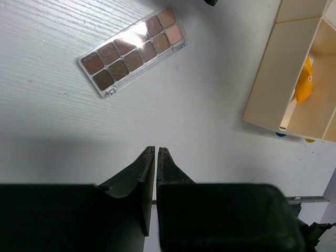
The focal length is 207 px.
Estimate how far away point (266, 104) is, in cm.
32.6
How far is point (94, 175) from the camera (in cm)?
26.8
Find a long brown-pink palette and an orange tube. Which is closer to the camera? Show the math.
Long brown-pink palette: pixel (132, 51), depth ≈ 23.9 cm
Orange tube: pixel (303, 81), depth ≈ 36.9 cm
Comparison: 23.9 < 36.9
Answer: long brown-pink palette
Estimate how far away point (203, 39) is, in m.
0.282
